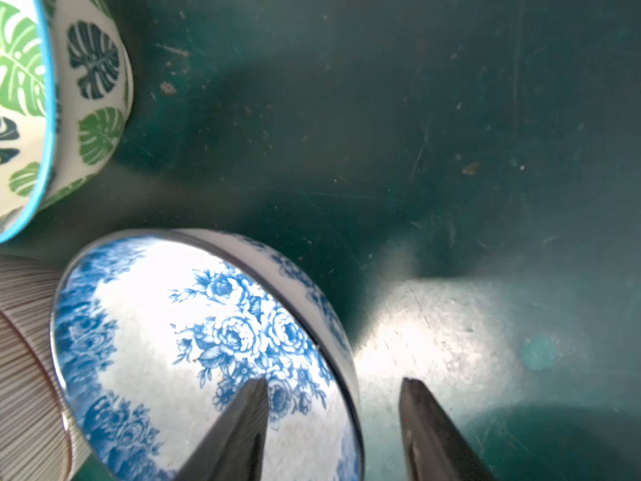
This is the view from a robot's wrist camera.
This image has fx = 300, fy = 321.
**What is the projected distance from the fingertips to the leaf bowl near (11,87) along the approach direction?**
Approximately 86 millimetres.

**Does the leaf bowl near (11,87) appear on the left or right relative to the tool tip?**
Left.

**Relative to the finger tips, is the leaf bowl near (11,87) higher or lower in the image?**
Higher.

